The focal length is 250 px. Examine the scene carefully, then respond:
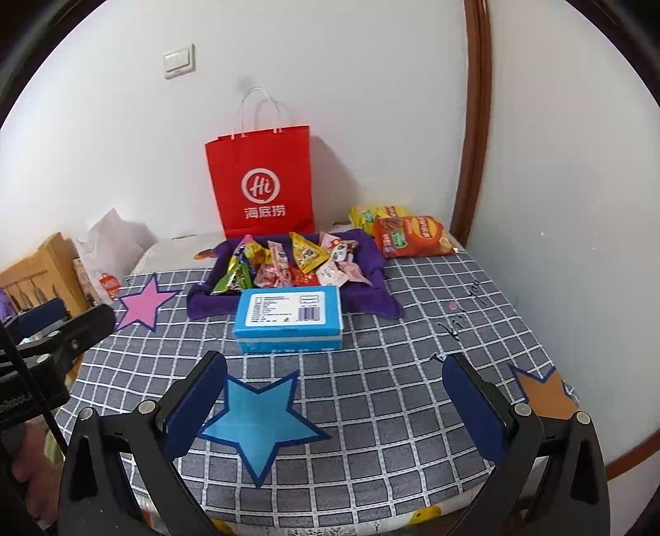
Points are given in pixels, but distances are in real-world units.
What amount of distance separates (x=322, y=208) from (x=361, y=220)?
0.139 m

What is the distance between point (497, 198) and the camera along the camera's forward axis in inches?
23.01

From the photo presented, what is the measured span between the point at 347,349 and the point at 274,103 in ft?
1.889

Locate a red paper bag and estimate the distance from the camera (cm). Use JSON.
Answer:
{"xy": [262, 185], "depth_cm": 51.3}

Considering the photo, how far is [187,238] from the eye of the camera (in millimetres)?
653

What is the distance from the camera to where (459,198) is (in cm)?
71.5

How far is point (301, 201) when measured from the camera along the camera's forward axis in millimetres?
553

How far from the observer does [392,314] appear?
42.0 cm

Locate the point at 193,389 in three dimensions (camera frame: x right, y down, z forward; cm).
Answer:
(-5.3, 4.0, 7.7)

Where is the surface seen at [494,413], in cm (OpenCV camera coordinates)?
(5.3, 4.4, 6.3)

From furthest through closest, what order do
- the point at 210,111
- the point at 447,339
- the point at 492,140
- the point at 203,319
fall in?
the point at 492,140, the point at 210,111, the point at 203,319, the point at 447,339

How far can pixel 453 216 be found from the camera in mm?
770

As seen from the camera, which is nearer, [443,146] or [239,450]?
[239,450]

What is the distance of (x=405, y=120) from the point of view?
565 millimetres

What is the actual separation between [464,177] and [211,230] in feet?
2.577

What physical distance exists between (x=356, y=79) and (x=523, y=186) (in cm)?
49.4

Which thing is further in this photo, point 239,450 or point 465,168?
point 465,168

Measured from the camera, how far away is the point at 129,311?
0.418m

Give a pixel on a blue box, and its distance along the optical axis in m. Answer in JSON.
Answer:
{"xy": [291, 317], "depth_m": 0.351}

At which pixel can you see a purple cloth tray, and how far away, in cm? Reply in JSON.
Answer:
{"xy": [198, 304], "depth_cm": 41.0}
